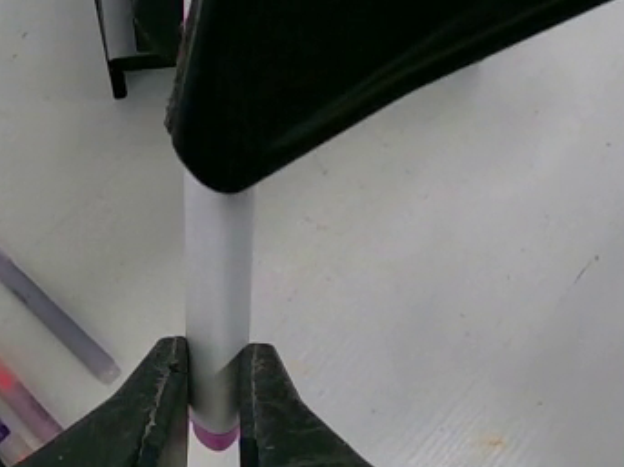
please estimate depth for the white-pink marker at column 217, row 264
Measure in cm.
~13.0 centimeters
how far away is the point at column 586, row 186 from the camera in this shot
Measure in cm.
~42.2 centimeters
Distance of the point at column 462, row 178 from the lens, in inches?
~16.2 inches
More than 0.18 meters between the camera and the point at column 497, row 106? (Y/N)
Y
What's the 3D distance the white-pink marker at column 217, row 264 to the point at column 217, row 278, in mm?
~3 millimeters
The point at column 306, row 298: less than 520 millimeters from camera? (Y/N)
Y
